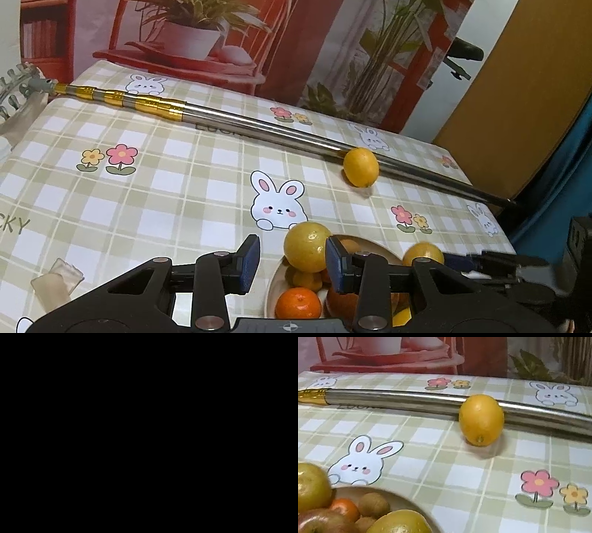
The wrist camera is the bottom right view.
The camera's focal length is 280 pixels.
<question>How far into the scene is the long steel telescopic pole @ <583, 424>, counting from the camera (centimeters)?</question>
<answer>Approx. 29.0 cm.</answer>
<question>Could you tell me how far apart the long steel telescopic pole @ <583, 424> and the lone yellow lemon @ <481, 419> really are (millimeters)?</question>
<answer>Approx. 134 mm.</answer>
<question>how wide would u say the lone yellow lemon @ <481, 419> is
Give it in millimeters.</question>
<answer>Approx. 53 mm.</answer>
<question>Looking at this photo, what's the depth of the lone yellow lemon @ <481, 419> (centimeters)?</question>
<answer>Approx. 29.9 cm.</answer>
